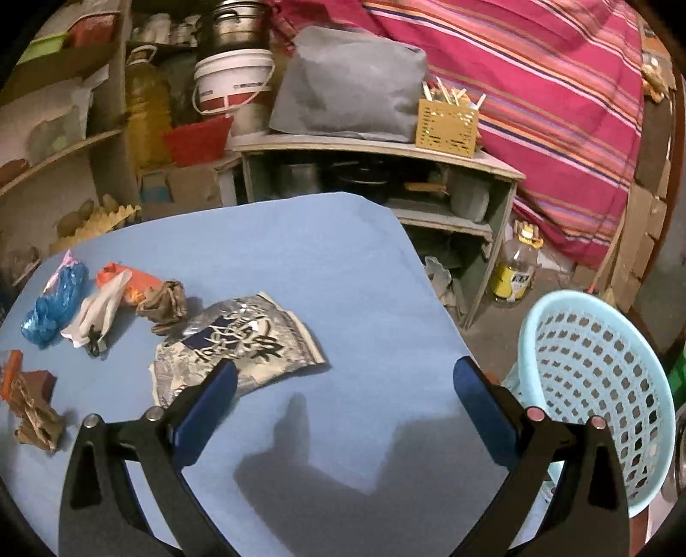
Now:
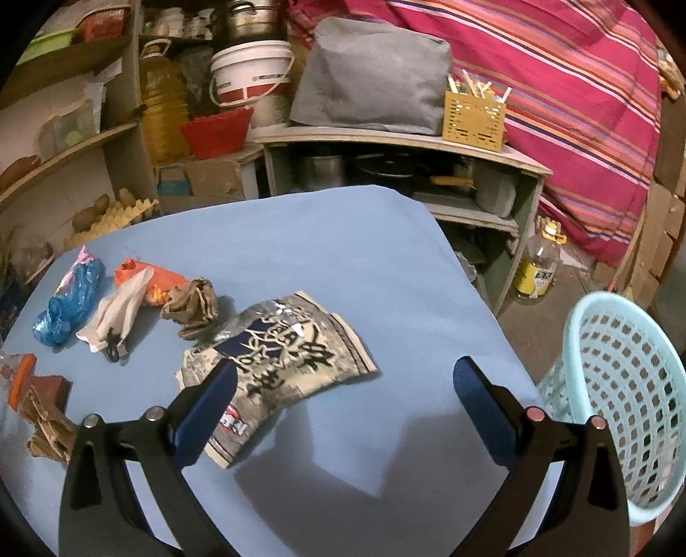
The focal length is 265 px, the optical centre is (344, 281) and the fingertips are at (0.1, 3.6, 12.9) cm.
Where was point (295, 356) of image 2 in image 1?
[248, 347]
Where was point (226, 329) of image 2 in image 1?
[193, 325]
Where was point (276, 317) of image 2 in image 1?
[237, 314]
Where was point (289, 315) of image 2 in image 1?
[249, 313]
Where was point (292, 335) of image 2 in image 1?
[248, 330]
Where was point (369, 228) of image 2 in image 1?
[333, 234]
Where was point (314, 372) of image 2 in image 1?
[266, 363]
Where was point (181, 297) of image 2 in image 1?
[154, 296]
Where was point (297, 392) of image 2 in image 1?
[252, 381]
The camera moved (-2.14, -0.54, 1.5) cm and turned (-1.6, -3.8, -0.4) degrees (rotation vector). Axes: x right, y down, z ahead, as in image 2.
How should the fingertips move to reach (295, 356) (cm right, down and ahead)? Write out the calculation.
Same point in image 1: (248, 347)
Lens distortion: too large to triangulate
Depth by eye ~ 14.3 cm
Right of the camera ~ -2.8 cm
Down from the camera ~ 4.2 cm
From the fingertips = (right, down, depth) - fingertips = (-2.8, 4.2, 14.3) - (0.1, 3.6, 12.9) = (-2.9, 0.6, 1.4) cm
Between the fingers? maybe
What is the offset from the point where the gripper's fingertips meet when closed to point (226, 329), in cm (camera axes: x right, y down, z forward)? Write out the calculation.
Same point in image 1: (193, 325)
Lens distortion: too large to triangulate
Depth by eye ~ 16.8 cm
Right of the camera ~ -8.1 cm
Down from the camera ~ 3.3 cm
From the fingertips = (right, down, depth) - fingertips = (-8.1, 3.3, 16.8) - (0.1, 3.6, 12.9) = (-8.2, -0.3, 3.9) cm
Between the fingers? no
